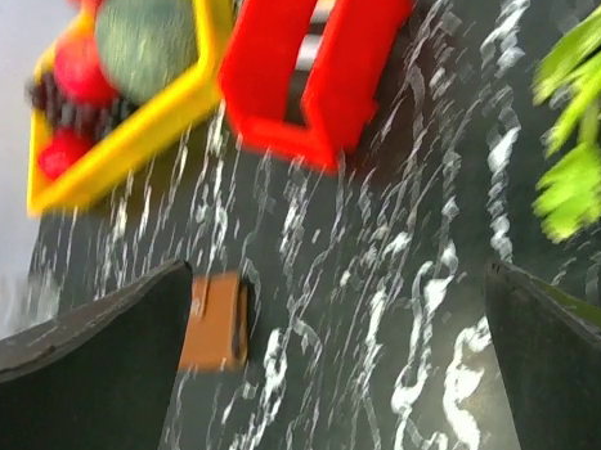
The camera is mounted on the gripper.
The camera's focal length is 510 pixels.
The brown wallet lies to the gripper's left.
Projected onto the approach axis, the distance from the fingertips to the brown wallet comes to 0.12 metres.
